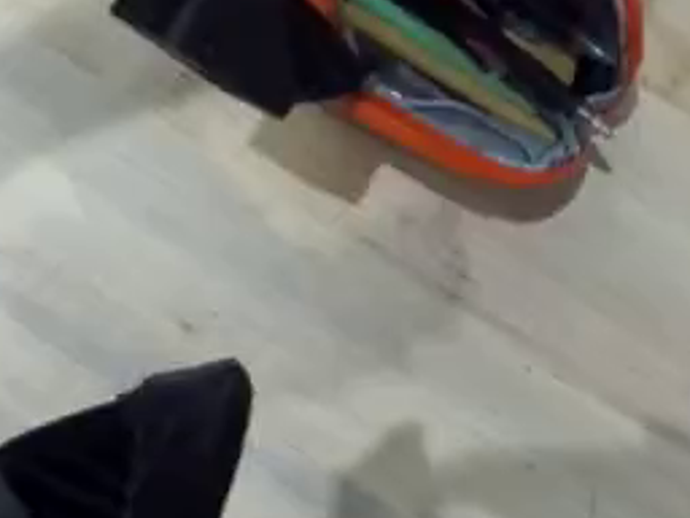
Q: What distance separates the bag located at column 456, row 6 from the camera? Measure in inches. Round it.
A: ~17 inches
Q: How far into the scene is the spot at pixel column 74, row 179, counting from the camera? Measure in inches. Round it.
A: ~19 inches
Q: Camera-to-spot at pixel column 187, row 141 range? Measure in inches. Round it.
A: ~19 inches
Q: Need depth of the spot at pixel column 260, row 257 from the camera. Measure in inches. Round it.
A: ~18 inches
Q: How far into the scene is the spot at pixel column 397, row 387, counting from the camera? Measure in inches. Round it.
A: ~18 inches
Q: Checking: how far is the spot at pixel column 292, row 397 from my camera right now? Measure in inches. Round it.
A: ~18 inches
